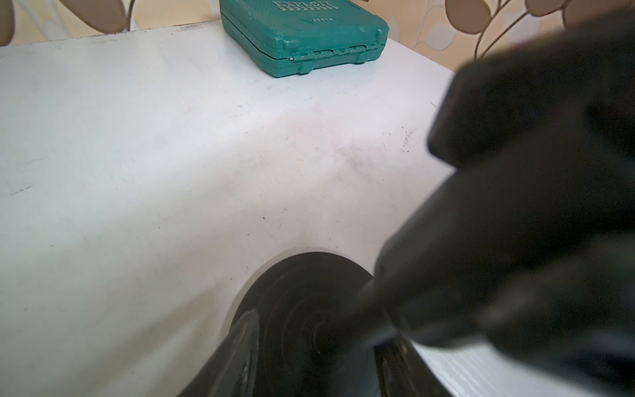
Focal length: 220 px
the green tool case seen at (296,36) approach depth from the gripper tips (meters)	0.297
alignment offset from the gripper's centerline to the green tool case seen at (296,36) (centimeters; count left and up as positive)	[+2.7, +13.6]
